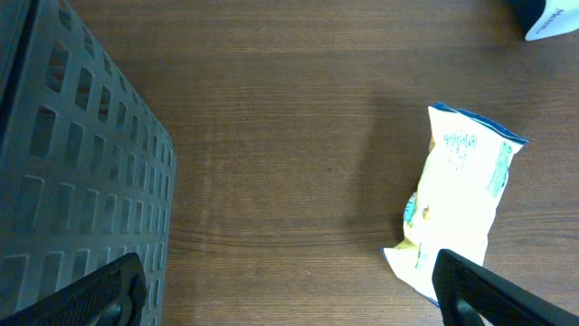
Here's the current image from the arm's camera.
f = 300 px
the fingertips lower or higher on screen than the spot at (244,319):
higher
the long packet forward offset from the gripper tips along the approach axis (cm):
19
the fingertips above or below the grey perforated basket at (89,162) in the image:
below
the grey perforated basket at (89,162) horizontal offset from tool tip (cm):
13 to the left
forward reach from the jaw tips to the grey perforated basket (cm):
10
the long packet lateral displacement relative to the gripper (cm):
17 to the right
